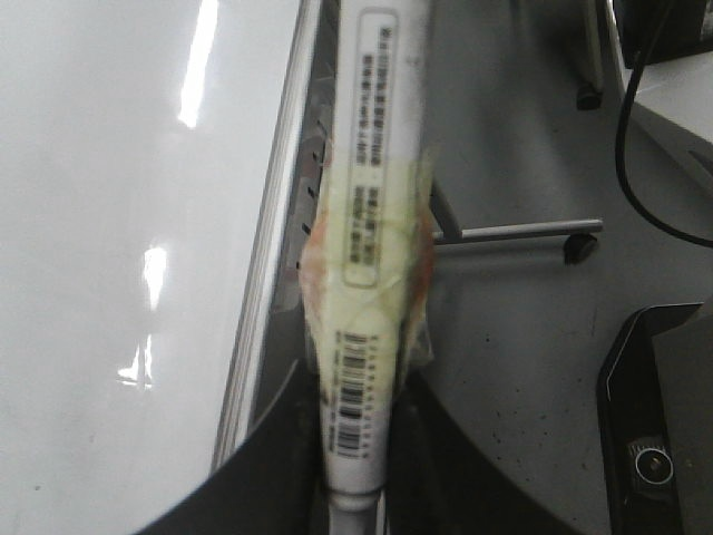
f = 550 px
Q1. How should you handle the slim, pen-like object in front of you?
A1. Hold it gently but firmly around its body so that it doesn't slip or twist.

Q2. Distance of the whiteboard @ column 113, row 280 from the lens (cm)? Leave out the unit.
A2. 32.4

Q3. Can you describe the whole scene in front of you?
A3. A slim white pen-like object with dark printed markings stands out in the foreground, with something translucent and orange around its middle. To the left is a glossy white panel with a metallic edge, reflecting bright light. Behind and to the right are a grey floor, a metal leg with dark casters, a black cable and a black object with a round knob-like part.

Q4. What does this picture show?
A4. It shows a close-up of a blurry white marker-like object in front of a shiny white panel and a grey floor.

